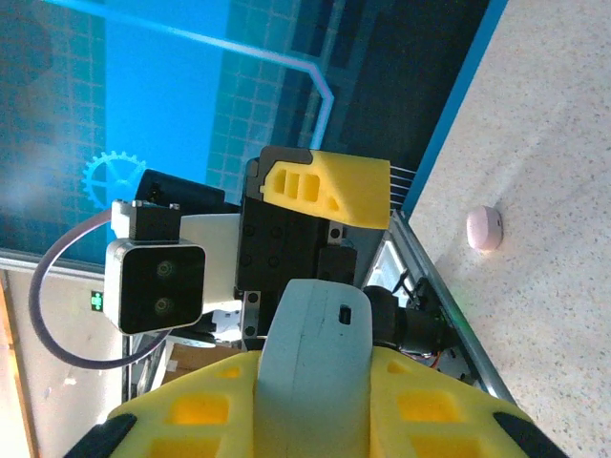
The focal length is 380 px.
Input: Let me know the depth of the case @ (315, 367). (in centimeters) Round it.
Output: 8
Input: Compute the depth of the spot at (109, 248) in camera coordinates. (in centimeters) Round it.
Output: 17
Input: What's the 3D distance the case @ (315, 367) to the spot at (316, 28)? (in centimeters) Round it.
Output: 66
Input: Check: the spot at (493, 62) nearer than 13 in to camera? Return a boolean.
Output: False
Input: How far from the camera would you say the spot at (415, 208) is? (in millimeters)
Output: 710
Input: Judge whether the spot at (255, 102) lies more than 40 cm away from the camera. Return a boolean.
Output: True
